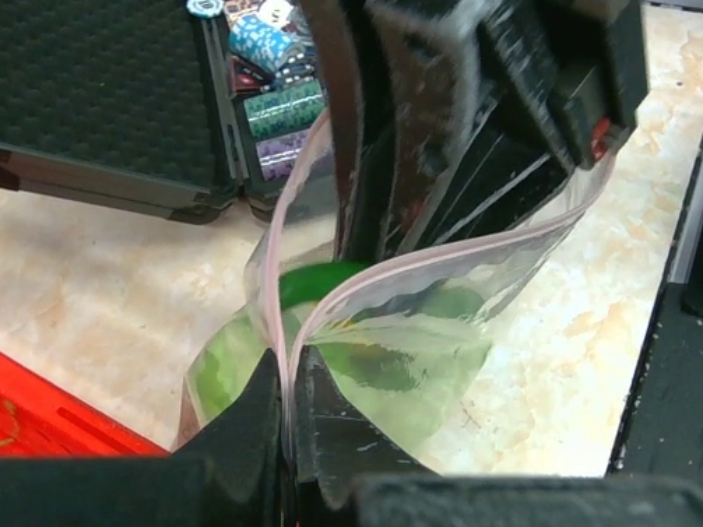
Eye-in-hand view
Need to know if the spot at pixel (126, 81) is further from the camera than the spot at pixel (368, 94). yes
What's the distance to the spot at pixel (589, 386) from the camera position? The spot at pixel (589, 386) sits about 440 mm away.
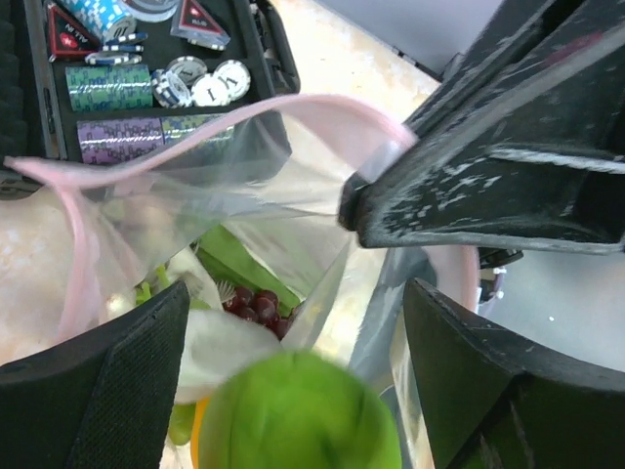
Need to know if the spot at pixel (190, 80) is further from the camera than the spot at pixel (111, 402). yes
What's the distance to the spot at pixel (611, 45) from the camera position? The spot at pixel (611, 45) sits about 89 mm away.
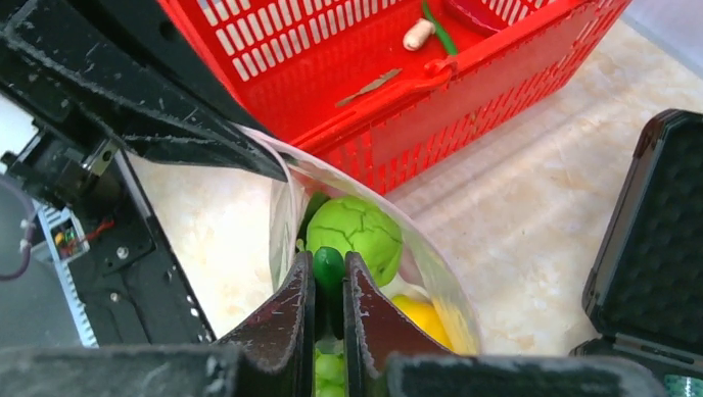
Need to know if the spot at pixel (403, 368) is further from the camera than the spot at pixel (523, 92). no
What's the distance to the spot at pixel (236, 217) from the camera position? The spot at pixel (236, 217) sits about 551 mm away.
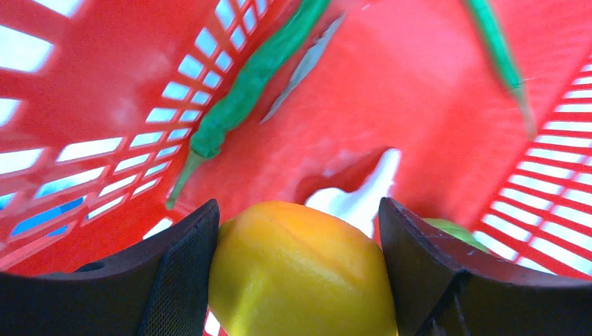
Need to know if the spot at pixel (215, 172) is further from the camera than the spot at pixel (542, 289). yes
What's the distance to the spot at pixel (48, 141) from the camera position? The spot at pixel (48, 141) sits about 108 mm away.
